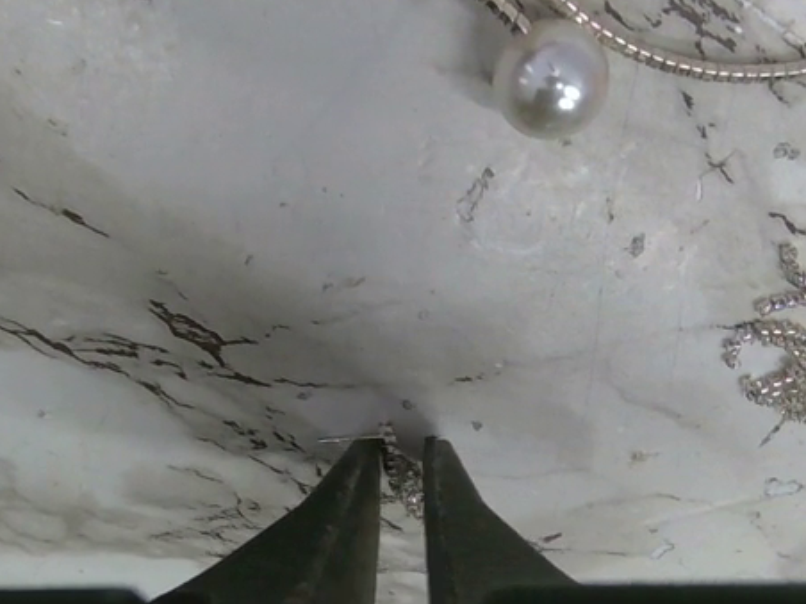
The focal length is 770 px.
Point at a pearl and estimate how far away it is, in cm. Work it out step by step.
Position in the image: (555, 63)
Endpoints: (550, 20), (550, 138)
Apparent span = 138 - 20 = 118 px
True span ≈ 1.5 cm
Distance = focal length × true span / apparent span = 770 × 1.5 / 118 = 9.8 cm
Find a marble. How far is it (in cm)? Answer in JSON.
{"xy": [188, 239], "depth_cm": 11.9}
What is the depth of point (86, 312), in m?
0.125
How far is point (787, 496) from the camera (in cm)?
17.3
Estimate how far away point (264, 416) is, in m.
0.142
